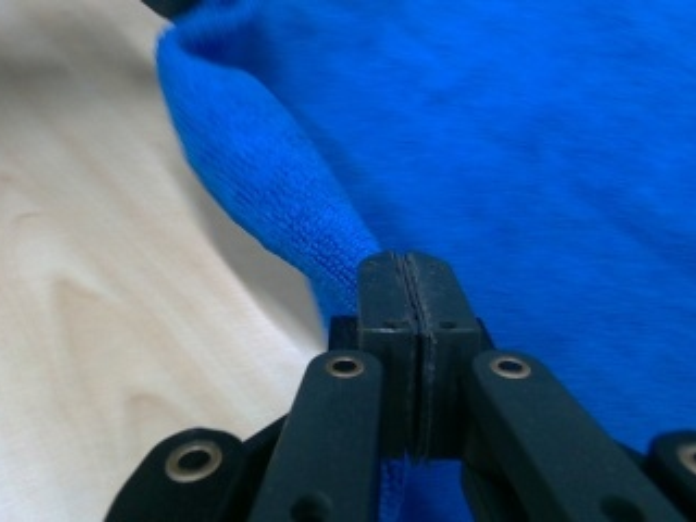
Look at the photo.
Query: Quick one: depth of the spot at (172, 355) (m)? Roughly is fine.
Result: 0.14 m.
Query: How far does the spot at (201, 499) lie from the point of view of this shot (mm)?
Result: 50 mm.
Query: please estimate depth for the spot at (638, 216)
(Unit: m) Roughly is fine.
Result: 0.15 m.
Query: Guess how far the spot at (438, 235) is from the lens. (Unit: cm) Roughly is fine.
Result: 15 cm.
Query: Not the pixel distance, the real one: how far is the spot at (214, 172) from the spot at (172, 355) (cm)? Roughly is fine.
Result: 6 cm.
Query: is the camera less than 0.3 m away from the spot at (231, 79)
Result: Yes.
